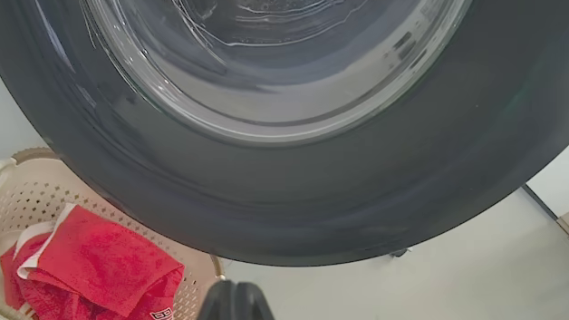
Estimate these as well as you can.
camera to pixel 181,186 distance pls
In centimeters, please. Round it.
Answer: The depth is 36 cm.
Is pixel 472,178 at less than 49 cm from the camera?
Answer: yep
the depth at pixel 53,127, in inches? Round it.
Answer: Somewhere near 14 in.
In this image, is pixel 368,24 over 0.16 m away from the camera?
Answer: yep
